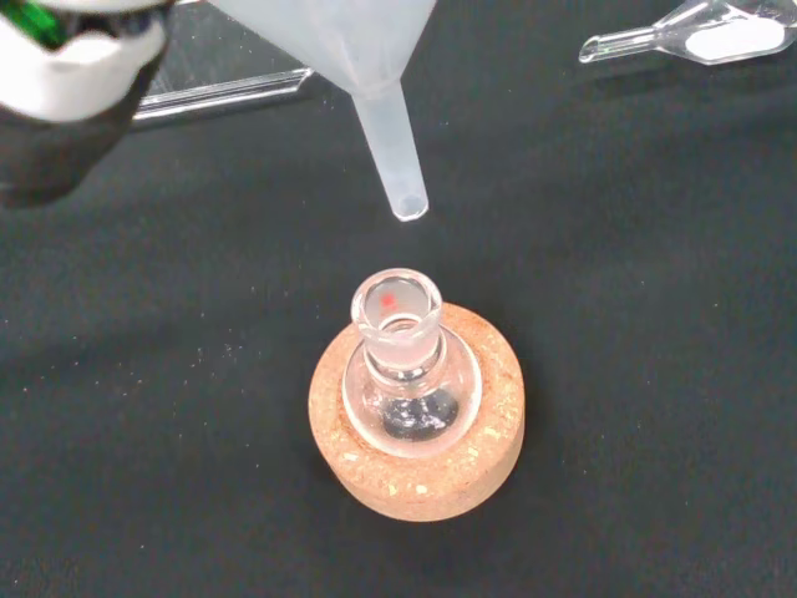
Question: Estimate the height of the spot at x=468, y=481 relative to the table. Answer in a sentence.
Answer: Relative to the table, the height of the spot at x=468, y=481 is 2.7 cm.

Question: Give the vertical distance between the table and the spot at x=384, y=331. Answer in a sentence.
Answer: The spot at x=384, y=331 is 8.9 cm above the table.

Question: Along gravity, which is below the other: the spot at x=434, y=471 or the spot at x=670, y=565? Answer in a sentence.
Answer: The one that's lower is the spot at x=670, y=565.

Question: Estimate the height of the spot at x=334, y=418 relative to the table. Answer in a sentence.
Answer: The spot at x=334, y=418 is 2.8 cm above the table.

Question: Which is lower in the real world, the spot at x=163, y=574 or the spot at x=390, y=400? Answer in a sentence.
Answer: The one that's lower is the spot at x=163, y=574.

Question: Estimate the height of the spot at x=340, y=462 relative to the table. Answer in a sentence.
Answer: Relative to the table, the height of the spot at x=340, y=462 is 2.7 cm.

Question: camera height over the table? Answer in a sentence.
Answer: The lens's height over the table is 28.1 cm.

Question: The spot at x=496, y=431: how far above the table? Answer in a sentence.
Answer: Relative to the table, the height of the spot at x=496, y=431 is 2.8 cm.

